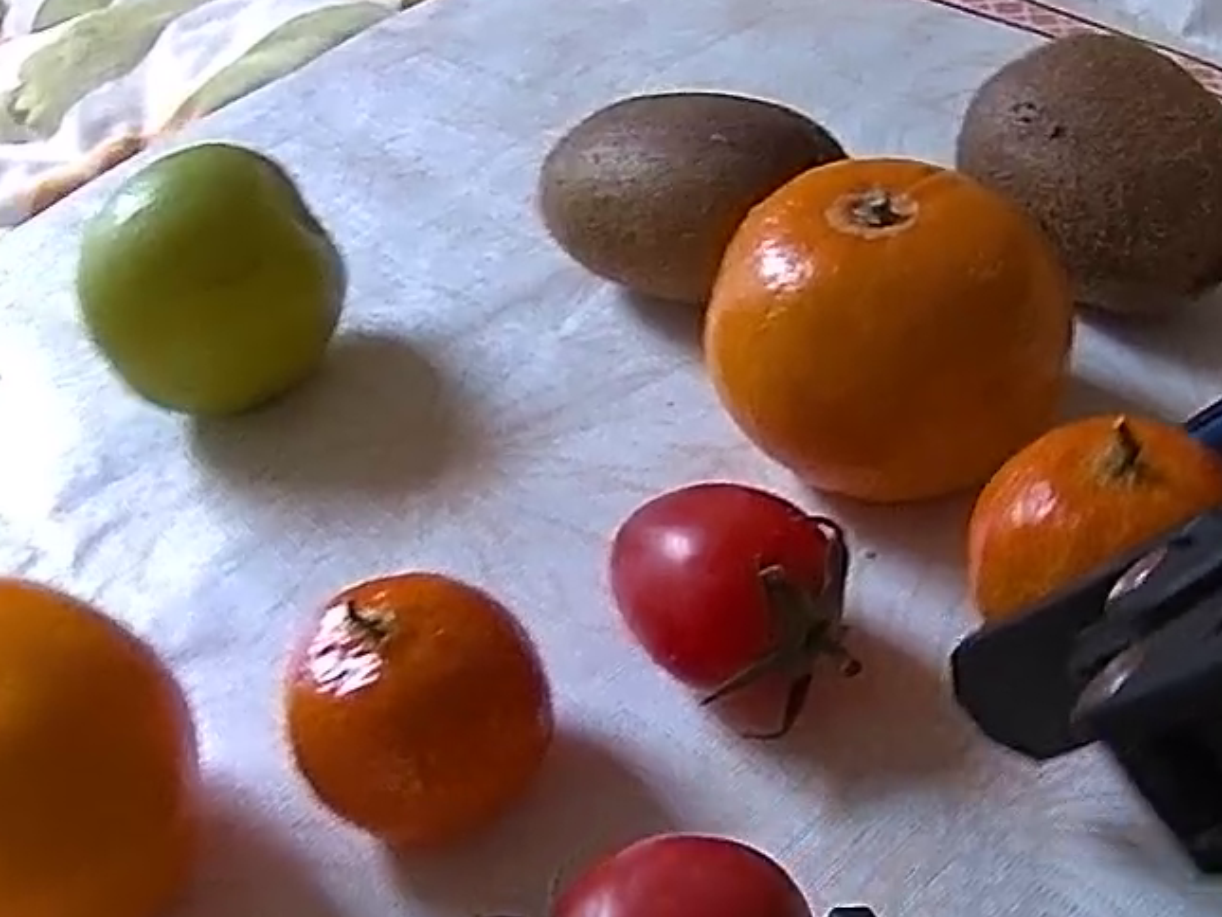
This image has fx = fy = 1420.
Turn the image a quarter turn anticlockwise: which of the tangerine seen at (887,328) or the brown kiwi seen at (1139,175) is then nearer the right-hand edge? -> the tangerine
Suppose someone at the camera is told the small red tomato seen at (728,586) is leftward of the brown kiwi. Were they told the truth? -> yes
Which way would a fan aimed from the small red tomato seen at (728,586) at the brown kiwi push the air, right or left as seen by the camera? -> right
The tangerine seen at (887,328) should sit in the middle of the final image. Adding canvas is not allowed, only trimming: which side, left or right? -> left
